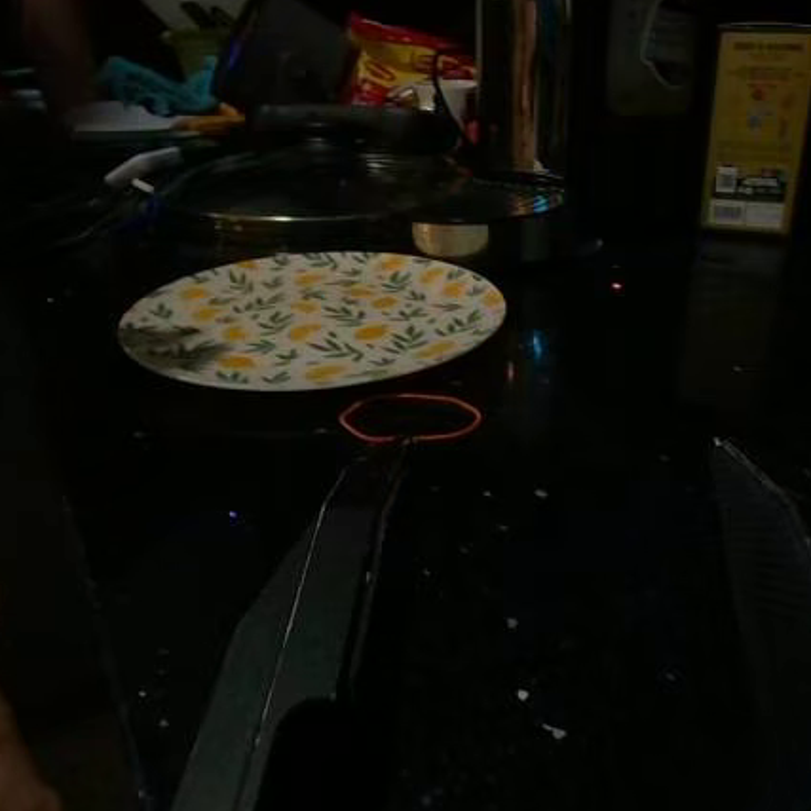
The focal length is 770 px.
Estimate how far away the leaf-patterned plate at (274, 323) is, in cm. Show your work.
Actual size ≈ 18.5 cm
Edge pixels: (120, 333), (504, 309)
Size in pixels = √((504 - 120)² + (333 - 309)²) = 385 px
Distance from the camera = focal length × actual size / size in pixels = 770 × 18.5 / 385 = 37.0 cm
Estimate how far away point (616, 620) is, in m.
0.21
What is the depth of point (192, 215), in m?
0.57
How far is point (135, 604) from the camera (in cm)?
21.6
